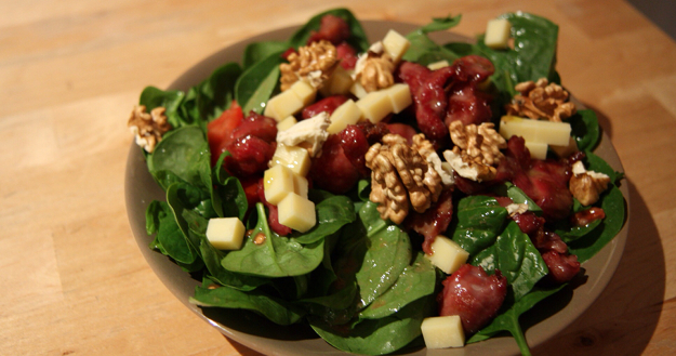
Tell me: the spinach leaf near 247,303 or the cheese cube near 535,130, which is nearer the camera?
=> The spinach leaf is nearer the lens.
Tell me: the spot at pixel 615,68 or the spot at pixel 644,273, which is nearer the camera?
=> The spot at pixel 644,273 is nearer the lens.
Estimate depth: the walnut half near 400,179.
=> It's about 0.238 m away.
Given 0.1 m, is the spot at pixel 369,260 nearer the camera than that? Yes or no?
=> No.
